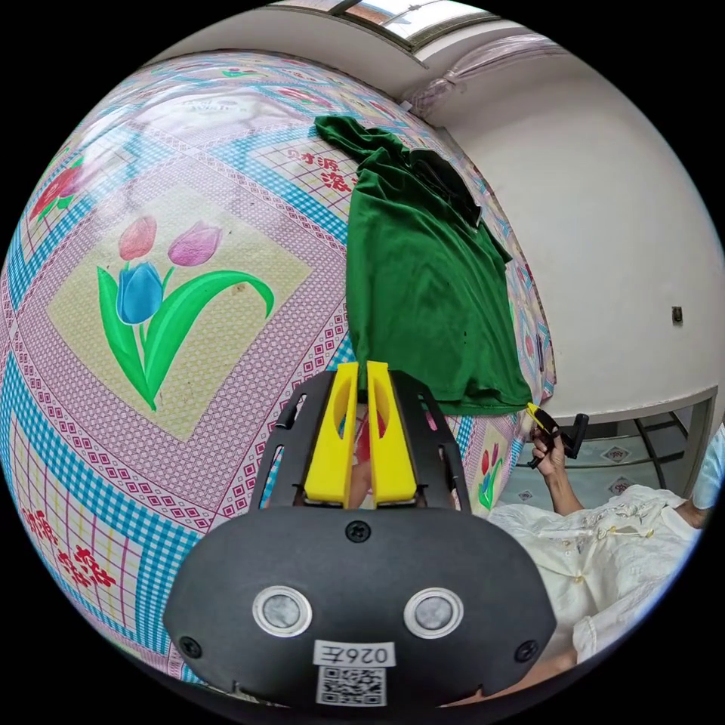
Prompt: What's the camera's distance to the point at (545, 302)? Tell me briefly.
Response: From the lens, the point at (545, 302) is about 104.1 centimeters away.

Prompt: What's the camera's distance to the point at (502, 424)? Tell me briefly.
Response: From the lens, the point at (502, 424) is about 42.4 centimeters away.

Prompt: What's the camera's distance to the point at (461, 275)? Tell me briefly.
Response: From the lens, the point at (461, 275) is about 35.5 centimeters away.

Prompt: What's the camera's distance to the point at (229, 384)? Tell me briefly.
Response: From the lens, the point at (229, 384) is about 13.5 centimeters away.

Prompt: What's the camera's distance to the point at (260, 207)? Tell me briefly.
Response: From the lens, the point at (260, 207) is about 16.2 centimeters away.

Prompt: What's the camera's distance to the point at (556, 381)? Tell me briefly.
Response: From the lens, the point at (556, 381) is about 104.9 centimeters away.

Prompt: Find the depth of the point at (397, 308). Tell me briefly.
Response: Looking through the camera, the point at (397, 308) is about 24.6 centimeters away.

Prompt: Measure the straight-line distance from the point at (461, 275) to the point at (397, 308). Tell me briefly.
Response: The Euclidean distance from the point at (461, 275) to the point at (397, 308) measures 20.7 centimeters.

